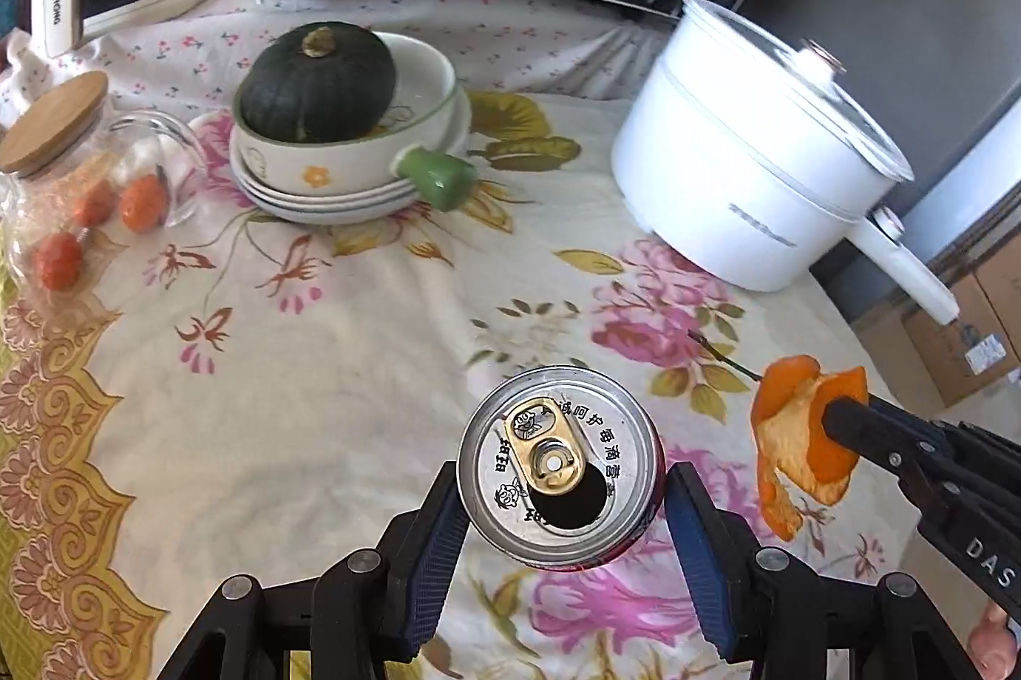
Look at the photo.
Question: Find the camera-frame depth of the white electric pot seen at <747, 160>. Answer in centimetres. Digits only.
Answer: 26.6

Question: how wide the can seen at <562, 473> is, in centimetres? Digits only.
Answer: 4.5

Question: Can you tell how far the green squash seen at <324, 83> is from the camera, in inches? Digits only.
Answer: 7.3

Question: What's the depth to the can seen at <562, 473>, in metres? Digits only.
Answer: 0.092

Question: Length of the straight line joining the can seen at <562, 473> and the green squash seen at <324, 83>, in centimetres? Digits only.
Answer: 23.7

